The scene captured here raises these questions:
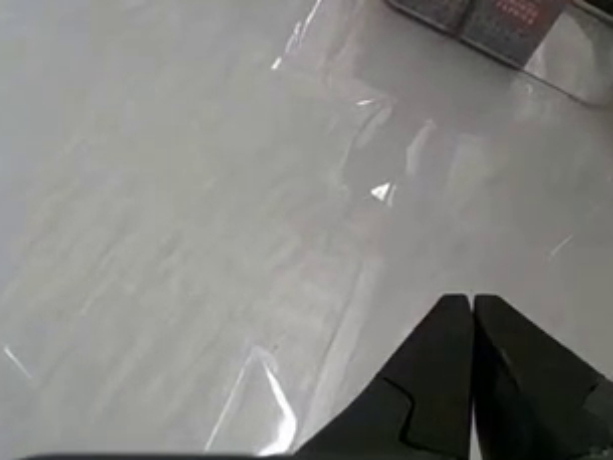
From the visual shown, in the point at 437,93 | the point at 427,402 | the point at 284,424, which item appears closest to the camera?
the point at 427,402

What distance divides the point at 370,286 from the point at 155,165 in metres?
0.135

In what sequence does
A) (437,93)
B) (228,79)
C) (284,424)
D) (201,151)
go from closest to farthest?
(284,424)
(201,151)
(228,79)
(437,93)

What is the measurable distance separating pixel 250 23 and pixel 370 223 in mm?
175

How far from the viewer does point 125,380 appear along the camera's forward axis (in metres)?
0.304

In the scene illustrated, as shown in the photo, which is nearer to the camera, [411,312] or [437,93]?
[411,312]

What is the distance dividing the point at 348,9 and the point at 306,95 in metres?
0.110

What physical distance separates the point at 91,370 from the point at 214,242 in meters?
0.088

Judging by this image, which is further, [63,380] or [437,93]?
[437,93]

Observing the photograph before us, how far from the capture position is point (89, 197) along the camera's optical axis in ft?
1.153

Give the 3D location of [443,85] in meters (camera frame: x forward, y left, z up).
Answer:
(0.483, -0.104, 0.110)

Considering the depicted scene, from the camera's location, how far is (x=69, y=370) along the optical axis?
301 millimetres

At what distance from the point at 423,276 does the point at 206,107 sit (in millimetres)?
165

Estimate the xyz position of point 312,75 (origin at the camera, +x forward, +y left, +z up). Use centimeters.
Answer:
(44.8, -0.5, 10.6)

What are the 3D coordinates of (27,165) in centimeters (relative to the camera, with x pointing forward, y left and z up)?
(35.2, 13.8, 3.3)

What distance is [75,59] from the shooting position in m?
0.400

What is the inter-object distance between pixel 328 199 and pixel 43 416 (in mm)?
184

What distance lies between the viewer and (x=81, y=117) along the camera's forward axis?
37.8 centimetres

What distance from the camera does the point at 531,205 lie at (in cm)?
43.6

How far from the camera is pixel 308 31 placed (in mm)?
473

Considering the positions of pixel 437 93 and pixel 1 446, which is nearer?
pixel 1 446

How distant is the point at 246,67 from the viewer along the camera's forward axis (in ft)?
1.430

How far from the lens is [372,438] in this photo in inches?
2.37
